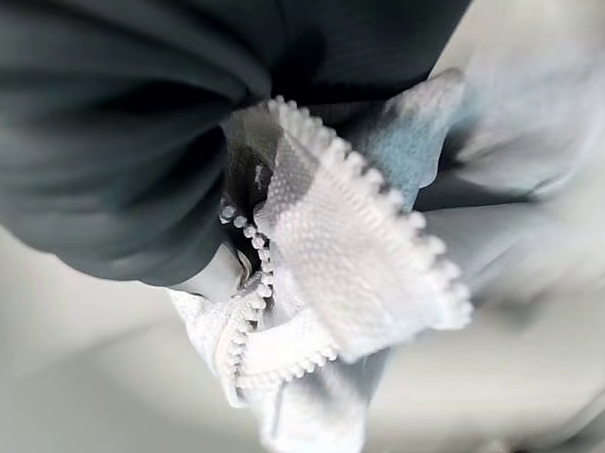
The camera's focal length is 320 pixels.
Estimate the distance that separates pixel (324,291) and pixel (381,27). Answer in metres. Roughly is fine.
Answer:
0.06 m
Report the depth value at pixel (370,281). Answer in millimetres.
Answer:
75 mm
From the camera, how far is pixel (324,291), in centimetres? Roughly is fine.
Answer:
8 cm
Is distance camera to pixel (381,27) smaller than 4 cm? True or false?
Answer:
false
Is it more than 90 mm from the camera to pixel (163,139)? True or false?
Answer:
false
